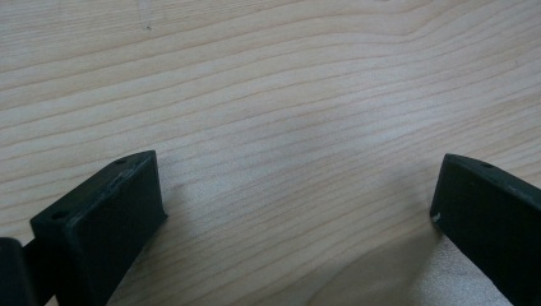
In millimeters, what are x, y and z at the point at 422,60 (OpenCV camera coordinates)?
(69, -42, 125)

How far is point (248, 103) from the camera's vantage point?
0.378 feet

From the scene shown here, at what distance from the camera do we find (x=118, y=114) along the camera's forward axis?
0.371ft

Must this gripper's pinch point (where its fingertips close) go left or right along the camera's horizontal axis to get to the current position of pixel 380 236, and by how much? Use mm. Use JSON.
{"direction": "right", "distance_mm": 28}

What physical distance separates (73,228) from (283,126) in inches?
3.01

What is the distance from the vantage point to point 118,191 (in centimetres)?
6.5

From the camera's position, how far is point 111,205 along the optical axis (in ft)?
0.206

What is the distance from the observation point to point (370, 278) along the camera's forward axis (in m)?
0.088

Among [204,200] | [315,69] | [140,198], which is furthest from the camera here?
[315,69]

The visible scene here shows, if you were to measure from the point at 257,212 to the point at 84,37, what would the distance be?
0.384 feet

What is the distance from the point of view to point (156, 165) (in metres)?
0.081

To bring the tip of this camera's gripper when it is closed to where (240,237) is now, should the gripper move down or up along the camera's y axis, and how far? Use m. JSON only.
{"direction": "down", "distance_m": 0.021}

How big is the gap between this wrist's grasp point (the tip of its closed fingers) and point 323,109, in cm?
2.8

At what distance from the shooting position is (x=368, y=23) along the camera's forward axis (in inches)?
5.30

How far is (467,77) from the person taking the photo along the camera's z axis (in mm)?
122

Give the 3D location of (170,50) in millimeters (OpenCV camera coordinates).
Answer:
(-46, -47, 127)

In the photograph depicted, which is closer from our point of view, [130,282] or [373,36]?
[130,282]

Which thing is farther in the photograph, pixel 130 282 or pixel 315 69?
pixel 315 69

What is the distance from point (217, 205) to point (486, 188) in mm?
79

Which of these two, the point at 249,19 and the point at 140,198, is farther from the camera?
the point at 249,19

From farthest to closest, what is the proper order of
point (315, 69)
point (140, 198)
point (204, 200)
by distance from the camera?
point (315, 69)
point (204, 200)
point (140, 198)

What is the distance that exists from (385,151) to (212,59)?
8.4 cm

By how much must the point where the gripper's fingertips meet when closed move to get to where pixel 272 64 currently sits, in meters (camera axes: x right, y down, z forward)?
(-0.009, -0.047, 0.010)

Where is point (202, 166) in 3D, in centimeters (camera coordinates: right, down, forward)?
(-2.6, 0.5, 10.4)

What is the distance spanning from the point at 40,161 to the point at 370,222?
0.408 feet

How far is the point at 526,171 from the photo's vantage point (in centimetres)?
10.4
